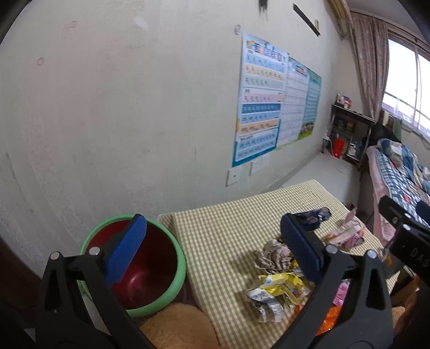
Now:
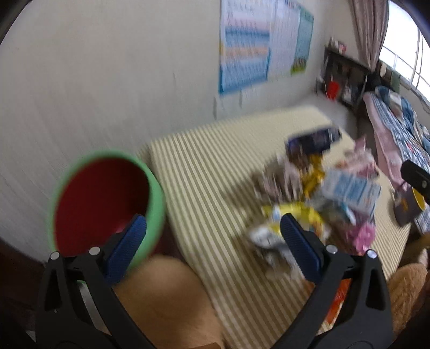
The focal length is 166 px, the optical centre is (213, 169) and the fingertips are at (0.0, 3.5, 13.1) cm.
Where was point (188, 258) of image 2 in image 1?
[202, 305]
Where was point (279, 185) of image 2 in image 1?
[273, 259]
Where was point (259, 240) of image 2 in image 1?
[254, 296]
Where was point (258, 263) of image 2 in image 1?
[253, 311]
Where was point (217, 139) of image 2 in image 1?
[229, 216]
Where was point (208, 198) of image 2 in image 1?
[219, 263]
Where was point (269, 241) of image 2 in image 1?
[262, 297]
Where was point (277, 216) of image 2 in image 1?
[269, 281]
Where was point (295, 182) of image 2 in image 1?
[285, 257]
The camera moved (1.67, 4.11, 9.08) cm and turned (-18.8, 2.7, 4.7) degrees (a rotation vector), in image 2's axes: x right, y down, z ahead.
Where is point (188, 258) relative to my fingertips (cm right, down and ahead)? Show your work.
Match in image 1: (202, 305)
Lens distortion: too large to triangulate
Depth ≈ 19.2 cm
Right of the camera ≈ -3.2 cm
Down from the camera ≈ 11.5 cm
From the fingertips = (right, down, depth) - fingertips = (-3.2, 11.5, 19.2) - (0.0, 3.5, 13.1) = (-3.2, 8.0, 6.1) cm
Between the fingers? no
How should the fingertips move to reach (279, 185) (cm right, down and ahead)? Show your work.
Match in image 1: (273, 259)
Lens distortion: too large to triangulate
Depth ≈ 20.1 cm
Right of the camera ≈ 8.5 cm
Down from the camera ≈ 2.0 cm
From the fingertips = (right, down, depth) - fingertips = (8.5, 2.0, 20.1) - (0.0, 3.5, 13.1) = (8.5, -1.5, 7.0) cm
Between the fingers? no
